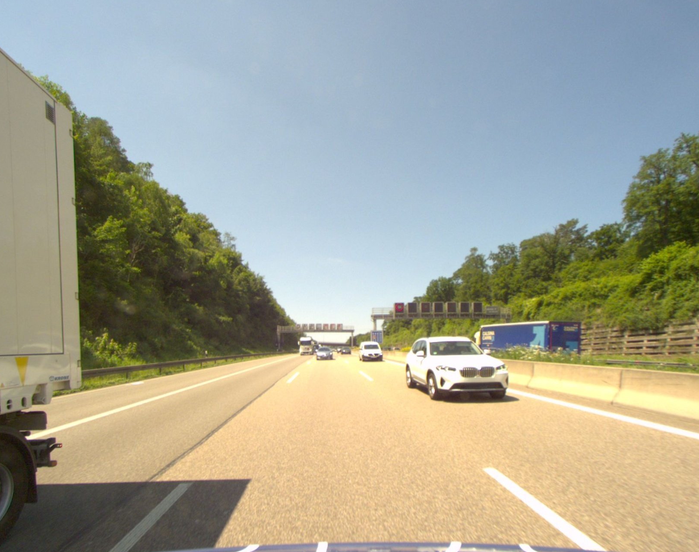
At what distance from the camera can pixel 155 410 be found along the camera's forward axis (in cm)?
968

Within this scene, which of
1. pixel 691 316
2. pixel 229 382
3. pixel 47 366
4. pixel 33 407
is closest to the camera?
pixel 33 407

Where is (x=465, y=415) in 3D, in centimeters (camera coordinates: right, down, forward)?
(250, 306, 839)

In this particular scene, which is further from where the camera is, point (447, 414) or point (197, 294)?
point (197, 294)

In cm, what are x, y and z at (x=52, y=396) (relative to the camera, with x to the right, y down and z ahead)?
(-282, 112, 339)

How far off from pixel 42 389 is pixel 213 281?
65.0m

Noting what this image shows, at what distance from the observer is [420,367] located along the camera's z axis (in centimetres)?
1142

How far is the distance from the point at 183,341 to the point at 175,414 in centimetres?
3323

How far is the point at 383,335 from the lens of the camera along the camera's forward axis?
56997 mm

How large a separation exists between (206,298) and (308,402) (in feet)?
197

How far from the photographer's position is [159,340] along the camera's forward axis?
33118 millimetres

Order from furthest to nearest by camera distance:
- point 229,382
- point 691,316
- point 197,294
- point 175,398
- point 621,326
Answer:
point 197,294 → point 621,326 → point 691,316 → point 229,382 → point 175,398

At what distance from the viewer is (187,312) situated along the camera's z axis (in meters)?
53.7

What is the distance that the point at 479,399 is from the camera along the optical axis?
1059 cm

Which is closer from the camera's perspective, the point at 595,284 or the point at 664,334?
the point at 664,334

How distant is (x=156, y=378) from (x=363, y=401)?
14.6 m

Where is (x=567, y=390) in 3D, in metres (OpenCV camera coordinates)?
(5.75, 3.09, 10.49)

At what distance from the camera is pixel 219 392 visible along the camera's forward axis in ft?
44.6

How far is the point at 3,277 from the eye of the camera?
306cm

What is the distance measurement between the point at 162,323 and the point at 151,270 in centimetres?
1750

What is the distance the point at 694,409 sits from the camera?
23.0 ft

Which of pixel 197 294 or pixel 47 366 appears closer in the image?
pixel 47 366

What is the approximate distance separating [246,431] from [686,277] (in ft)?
137
